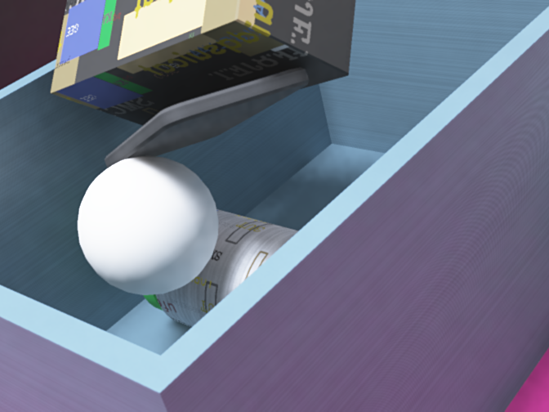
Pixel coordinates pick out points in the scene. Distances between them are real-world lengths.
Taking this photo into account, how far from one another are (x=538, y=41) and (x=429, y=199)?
0.330 ft

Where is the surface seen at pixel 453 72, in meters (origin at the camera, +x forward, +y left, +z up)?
(0.581, -0.120, 0.090)

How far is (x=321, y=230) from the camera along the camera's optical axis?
0.940 ft

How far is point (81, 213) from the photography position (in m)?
0.439

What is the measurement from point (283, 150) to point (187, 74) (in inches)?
9.41

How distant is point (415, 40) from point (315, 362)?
34.8 cm

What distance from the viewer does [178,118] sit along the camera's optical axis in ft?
1.189

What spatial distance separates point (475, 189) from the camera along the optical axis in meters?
0.356

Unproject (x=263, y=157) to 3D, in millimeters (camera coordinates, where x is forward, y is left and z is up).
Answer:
(634, 8, 36)

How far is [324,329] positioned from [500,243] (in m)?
0.128

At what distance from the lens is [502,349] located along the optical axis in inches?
16.08

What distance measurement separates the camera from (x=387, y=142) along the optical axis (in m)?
0.655

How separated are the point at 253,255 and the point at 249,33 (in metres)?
0.137

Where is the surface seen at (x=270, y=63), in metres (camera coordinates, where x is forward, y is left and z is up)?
(0.391, 0.002, 0.065)

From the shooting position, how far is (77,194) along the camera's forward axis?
51.3 centimetres

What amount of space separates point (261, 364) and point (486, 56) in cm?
35.2

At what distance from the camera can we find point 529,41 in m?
0.375

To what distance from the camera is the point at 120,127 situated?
52.8 centimetres
